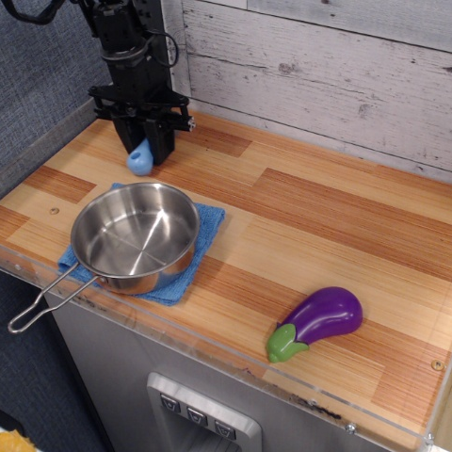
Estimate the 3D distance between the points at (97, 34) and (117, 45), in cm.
2.1
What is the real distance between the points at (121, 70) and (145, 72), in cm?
2.0
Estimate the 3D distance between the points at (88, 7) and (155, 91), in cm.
8.7
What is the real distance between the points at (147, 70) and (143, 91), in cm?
1.9
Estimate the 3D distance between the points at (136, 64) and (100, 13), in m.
0.05
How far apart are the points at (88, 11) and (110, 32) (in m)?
0.02
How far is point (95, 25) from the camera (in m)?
0.46
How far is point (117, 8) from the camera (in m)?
0.45
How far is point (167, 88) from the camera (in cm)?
50.8
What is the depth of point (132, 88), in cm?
48.7
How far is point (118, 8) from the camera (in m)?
0.45
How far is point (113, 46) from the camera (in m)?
0.46
